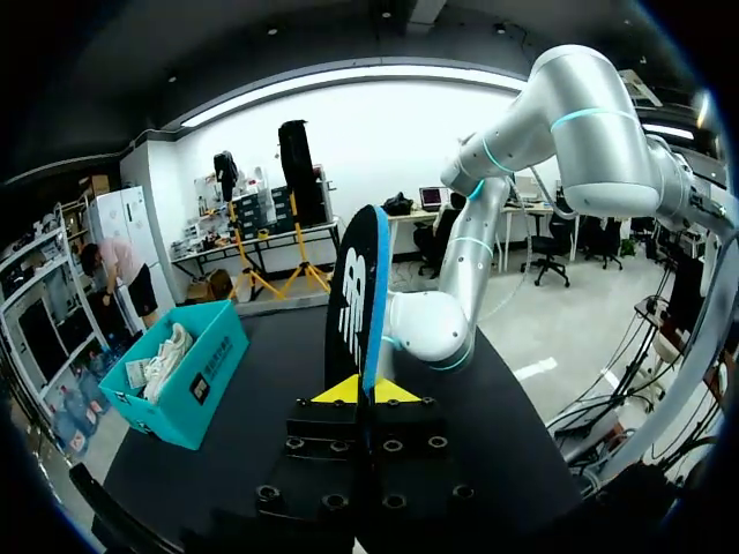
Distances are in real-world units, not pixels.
Question: Give an estimate of the distance between the spot at (315, 252) and the spot at (357, 105).
Answer: approx 1.98 meters

Question: distance from the spot at (389, 425) to the spot at (233, 225)?
Answer: Approximately 2.83 meters.

Question: Estimate depth: the spot at (389, 425).
Answer: Close to 0.07 meters.

